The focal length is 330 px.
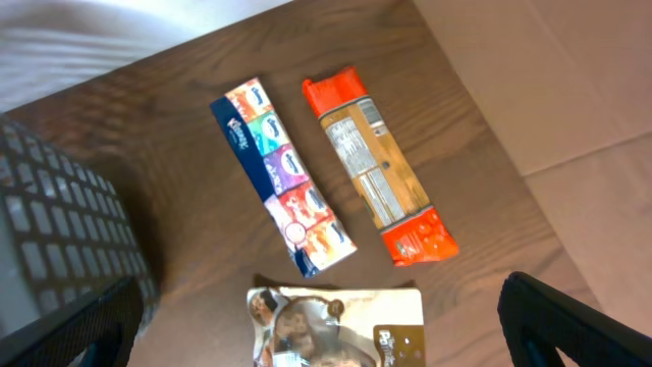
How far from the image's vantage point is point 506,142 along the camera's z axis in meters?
0.496

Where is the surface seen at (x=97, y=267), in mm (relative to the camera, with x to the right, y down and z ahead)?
(-201, 76, 292)

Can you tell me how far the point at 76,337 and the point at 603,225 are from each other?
52.8cm

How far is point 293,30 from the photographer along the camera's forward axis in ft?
1.730

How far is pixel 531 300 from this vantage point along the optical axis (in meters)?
0.081

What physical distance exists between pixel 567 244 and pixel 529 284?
1.633 ft

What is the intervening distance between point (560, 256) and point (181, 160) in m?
0.566

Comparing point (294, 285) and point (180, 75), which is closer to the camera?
point (294, 285)

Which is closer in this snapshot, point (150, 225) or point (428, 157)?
point (150, 225)

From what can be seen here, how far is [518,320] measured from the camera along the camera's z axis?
87 mm

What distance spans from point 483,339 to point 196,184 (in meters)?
0.452

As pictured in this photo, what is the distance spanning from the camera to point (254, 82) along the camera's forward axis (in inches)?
17.59

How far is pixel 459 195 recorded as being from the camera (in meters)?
0.486

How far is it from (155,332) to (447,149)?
48.1 centimetres

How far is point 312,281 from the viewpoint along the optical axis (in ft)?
1.476

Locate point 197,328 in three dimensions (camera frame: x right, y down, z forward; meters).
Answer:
(-0.165, 0.192, 0.431)

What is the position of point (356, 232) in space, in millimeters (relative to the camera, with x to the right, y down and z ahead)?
(47, 72, 467)

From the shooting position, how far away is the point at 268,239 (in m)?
0.459

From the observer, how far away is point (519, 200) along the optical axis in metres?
0.489

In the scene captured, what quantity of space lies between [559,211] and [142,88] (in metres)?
0.634
